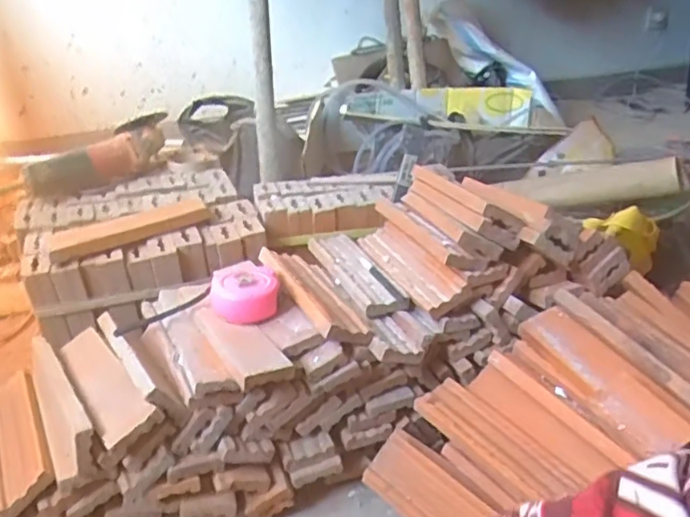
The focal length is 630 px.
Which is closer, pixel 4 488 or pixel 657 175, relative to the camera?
pixel 4 488

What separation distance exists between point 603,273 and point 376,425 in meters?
0.365

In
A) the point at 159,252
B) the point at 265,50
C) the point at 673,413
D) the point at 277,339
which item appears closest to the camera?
the point at 673,413

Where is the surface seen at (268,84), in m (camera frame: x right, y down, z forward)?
(-0.163, -0.369, 1.329)

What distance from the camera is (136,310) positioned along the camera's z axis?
88.4 cm

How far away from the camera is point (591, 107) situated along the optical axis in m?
2.108

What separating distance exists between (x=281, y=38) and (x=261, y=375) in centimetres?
151.7

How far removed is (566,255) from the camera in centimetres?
81.2

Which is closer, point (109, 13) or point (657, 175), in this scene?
point (657, 175)

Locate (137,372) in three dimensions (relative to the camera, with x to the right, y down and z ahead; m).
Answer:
(-0.231, 0.127, 0.696)

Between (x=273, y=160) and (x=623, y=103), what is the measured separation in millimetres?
1408

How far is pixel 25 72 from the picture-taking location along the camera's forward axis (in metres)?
1.731

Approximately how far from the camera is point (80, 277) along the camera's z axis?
861 mm

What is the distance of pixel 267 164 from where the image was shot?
4.692 ft

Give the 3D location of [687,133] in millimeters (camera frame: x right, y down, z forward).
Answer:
(1151, -420, 2104)

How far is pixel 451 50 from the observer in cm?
173.0

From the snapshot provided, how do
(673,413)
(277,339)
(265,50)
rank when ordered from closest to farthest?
(673,413) < (277,339) < (265,50)

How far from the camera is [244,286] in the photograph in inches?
29.86

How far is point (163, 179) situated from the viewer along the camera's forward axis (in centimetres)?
110.9

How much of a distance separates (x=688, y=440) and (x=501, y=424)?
7.39 inches

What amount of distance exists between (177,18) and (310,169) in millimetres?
721

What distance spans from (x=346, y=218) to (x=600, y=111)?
58.65 inches
